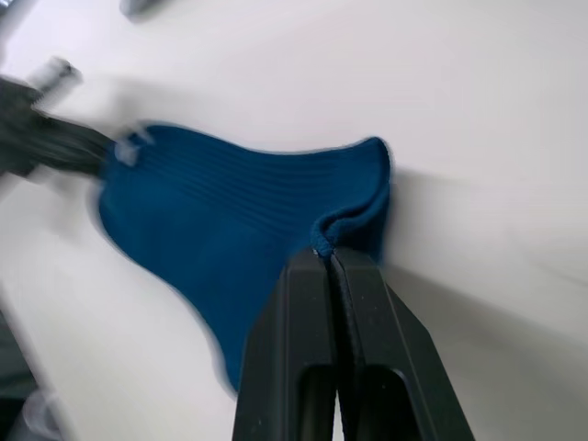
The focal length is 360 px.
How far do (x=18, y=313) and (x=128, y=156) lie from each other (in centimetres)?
13.5

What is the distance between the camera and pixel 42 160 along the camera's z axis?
0.245 metres

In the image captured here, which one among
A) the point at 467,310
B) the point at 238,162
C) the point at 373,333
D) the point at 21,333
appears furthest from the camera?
the point at 21,333

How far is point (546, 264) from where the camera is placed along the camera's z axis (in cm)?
11.3

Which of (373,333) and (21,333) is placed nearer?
(373,333)

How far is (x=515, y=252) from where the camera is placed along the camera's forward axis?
0.385ft

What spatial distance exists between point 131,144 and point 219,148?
7.6 centimetres

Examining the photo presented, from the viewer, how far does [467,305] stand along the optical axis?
117mm

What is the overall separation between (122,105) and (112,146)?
0.212 feet

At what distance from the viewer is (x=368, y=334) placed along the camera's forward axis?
61 mm

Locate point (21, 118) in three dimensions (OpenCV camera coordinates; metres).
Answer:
(-0.182, -0.070, 0.239)

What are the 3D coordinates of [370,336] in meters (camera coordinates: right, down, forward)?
(0.013, 0.020, 0.061)

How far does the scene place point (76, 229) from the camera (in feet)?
0.813

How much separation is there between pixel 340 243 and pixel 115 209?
0.163 meters

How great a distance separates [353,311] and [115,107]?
29.8cm

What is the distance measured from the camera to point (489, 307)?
11.4 centimetres

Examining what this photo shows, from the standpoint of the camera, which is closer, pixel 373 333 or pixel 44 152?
pixel 373 333

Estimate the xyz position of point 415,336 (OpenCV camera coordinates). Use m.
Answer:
(0.022, 0.020, 0.063)

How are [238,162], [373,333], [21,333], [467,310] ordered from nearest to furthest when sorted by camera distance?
1. [373,333]
2. [467,310]
3. [238,162]
4. [21,333]

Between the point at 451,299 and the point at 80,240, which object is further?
the point at 80,240

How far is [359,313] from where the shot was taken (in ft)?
0.210

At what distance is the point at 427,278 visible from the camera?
0.124 metres

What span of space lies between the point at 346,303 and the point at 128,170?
20.3 centimetres
